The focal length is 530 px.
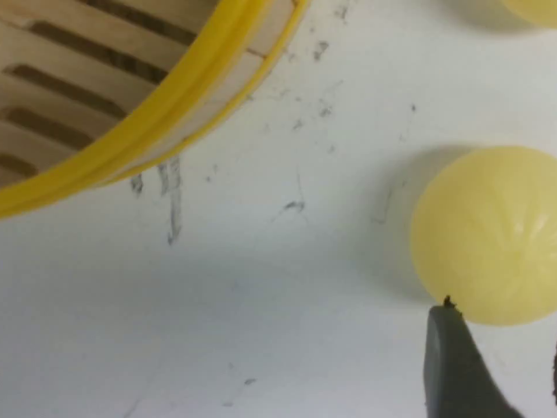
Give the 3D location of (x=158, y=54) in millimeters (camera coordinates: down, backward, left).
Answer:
(-44, -154, 34)

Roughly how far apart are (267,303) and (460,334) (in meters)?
0.111

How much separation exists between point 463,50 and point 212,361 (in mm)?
146

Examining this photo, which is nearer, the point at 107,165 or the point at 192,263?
the point at 107,165

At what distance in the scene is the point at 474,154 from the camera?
6.19 inches

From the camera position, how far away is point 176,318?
20.6 cm

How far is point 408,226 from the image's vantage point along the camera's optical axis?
0.608 feet

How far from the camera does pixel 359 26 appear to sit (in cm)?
17.5

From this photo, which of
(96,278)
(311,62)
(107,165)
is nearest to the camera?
(107,165)

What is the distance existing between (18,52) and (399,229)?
5.20 inches

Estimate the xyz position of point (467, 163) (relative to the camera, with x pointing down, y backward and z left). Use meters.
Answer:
(-0.014, -0.156, -0.057)

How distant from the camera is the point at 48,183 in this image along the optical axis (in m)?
0.135

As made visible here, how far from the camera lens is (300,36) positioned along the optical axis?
0.591 feet

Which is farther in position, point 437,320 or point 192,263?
point 192,263

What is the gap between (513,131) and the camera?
17.3 centimetres

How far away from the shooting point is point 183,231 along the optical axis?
0.650 ft

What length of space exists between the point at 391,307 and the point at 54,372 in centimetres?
13.8

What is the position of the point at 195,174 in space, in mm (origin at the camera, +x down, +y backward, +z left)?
(-13, -193, 30)

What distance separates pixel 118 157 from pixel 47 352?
4.80 inches

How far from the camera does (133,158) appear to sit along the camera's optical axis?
13.1 cm

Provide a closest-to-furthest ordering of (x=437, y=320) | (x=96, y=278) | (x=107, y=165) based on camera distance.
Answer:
(x=437, y=320) < (x=107, y=165) < (x=96, y=278)

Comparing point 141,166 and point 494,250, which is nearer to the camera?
point 494,250

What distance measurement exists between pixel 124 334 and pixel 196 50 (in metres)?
0.131
